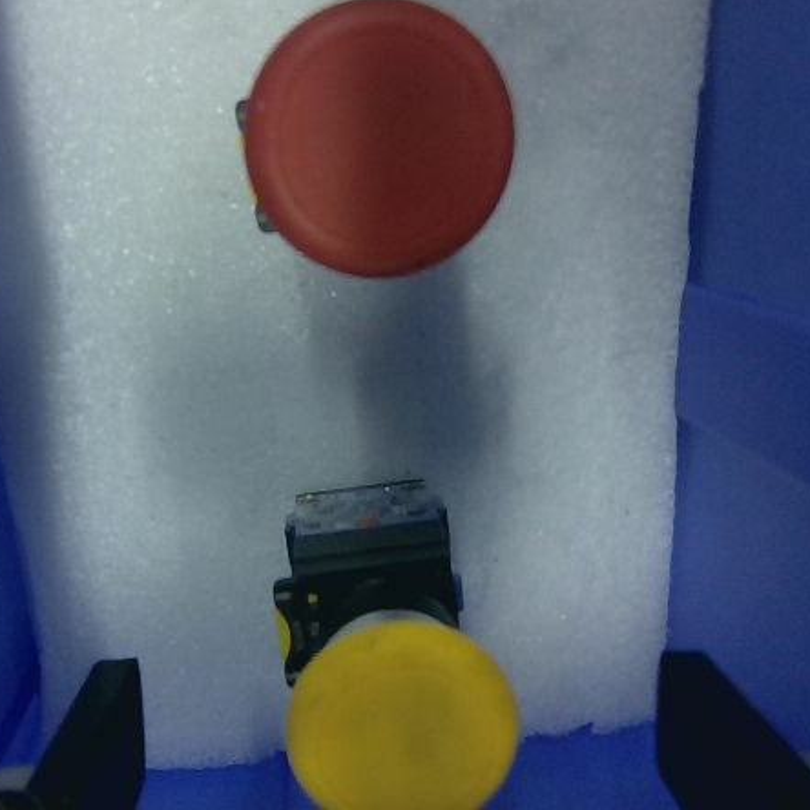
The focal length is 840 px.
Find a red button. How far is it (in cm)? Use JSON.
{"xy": [376, 135], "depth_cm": 11.5}
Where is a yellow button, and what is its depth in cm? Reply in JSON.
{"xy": [404, 719], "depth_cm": 13.7}
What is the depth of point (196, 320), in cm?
19.4
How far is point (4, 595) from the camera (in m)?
0.205
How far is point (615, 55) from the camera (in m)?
0.189
